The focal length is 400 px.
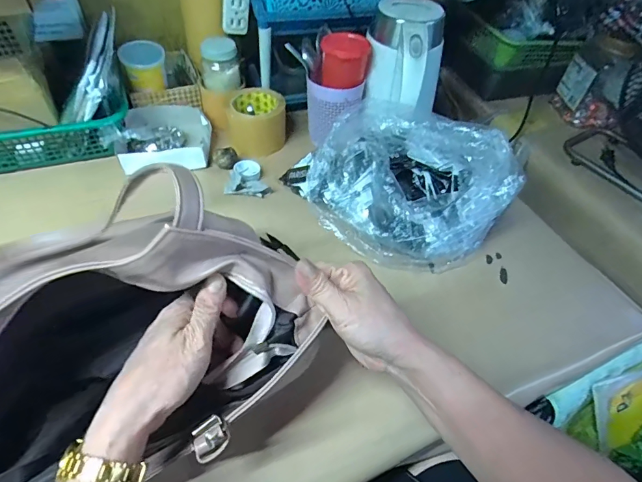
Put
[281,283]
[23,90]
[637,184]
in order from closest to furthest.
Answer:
[281,283] < [23,90] < [637,184]

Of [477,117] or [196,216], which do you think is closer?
[196,216]

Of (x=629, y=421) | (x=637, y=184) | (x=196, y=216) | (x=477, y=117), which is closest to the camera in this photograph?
(x=196, y=216)

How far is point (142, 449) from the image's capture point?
26.4 cm

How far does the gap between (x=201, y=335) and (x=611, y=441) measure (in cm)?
55.4

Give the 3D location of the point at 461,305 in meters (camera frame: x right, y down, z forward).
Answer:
(0.187, 0.086, 0.540)

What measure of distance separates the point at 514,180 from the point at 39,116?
0.711 meters

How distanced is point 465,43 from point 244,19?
520mm

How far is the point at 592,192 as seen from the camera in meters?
0.749

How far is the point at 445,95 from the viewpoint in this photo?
1026 mm

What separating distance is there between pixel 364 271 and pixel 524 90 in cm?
75.6

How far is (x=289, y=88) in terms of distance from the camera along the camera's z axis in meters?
0.836

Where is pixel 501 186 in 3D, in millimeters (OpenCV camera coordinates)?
(233, -70, 523)

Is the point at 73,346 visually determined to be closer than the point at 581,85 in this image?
Yes

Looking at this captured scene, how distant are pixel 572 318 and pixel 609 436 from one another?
0.152 metres

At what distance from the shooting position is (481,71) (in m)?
0.919

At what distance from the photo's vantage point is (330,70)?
0.645 metres

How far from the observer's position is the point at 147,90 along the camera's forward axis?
2.320ft

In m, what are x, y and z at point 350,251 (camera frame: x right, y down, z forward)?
(0.040, 0.015, 0.555)

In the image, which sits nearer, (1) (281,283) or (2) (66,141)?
(1) (281,283)

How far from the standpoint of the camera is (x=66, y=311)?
329mm

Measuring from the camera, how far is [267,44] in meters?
0.684

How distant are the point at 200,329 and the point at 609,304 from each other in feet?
1.815
